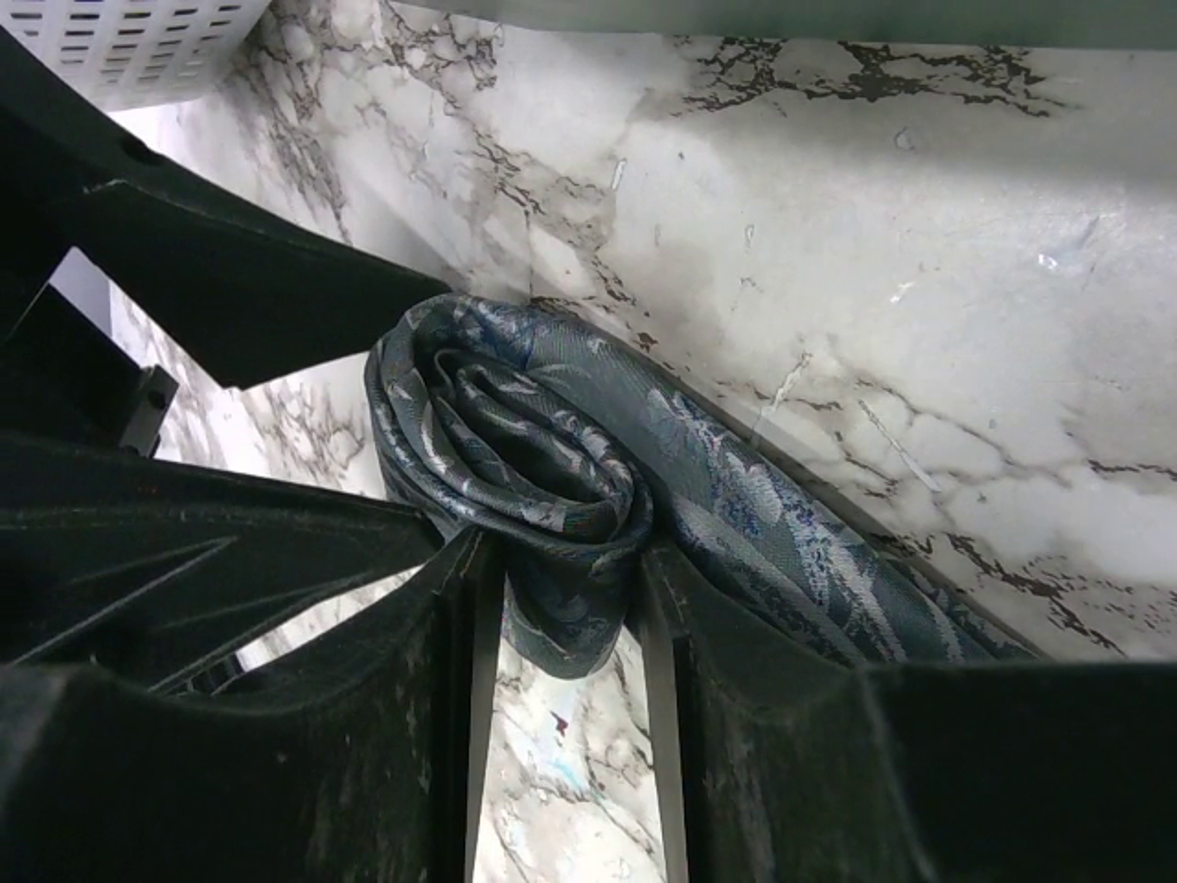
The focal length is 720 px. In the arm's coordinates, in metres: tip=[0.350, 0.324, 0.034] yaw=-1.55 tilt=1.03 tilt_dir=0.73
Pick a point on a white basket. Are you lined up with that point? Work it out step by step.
White basket: pixel (129, 54)
Where the gripper would land if lowered straight down: (627, 524)
Error right in the picture: about -0.180 m
Error up in the picture: about 0.137 m
Picture right, in the arm's axes = (cos(yaw), sin(yaw)) = (cos(-1.55), sin(-1.55)) = (0.021, -1.000)
Picture up, in the arm's axes = (-sin(yaw), cos(yaw)) = (1.000, 0.021)
Move = error right * picture right + error up * picture up = -0.180 * (0.021, -1.000) + 0.137 * (1.000, 0.021) = (0.133, 0.183) m
Target = tip + move = (0.350, 0.324) + (0.133, 0.183) = (0.483, 0.507) m
Length of the move = sqrt(0.133^2 + 0.183^2) = 0.226 m
Lined up (within 0.02 m)? 0.226 >= 0.02, so no
